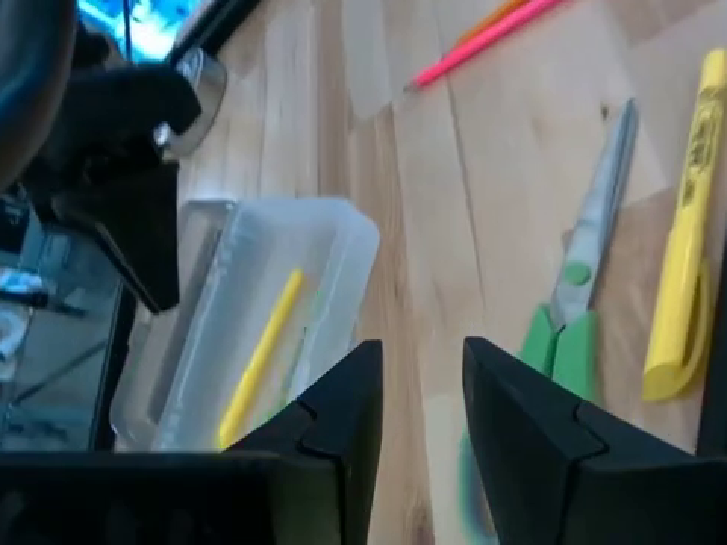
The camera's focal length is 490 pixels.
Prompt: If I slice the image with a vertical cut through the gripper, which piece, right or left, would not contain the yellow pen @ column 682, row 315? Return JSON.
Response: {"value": "left"}

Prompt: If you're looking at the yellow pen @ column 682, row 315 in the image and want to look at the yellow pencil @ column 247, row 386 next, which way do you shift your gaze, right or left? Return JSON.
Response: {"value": "left"}

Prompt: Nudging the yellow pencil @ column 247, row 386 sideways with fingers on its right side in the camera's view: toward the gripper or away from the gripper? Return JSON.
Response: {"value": "away from the gripper"}

